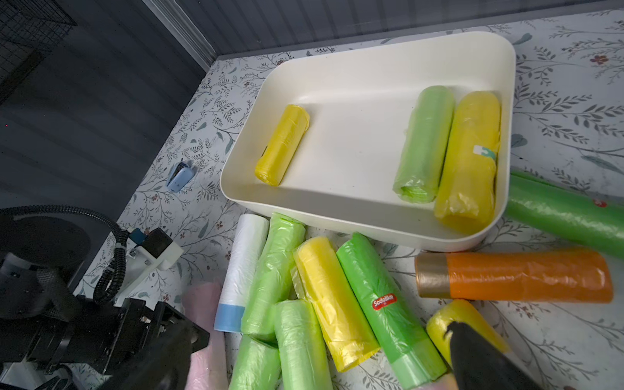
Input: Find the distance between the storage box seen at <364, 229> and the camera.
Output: 28.2 cm
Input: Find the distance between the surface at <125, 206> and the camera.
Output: 68.2 cm
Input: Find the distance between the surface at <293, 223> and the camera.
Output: 35.4 cm
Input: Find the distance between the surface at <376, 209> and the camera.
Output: 35.0 cm
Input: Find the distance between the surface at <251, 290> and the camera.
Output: 33.8 cm
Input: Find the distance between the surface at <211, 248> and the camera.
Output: 45.5 cm
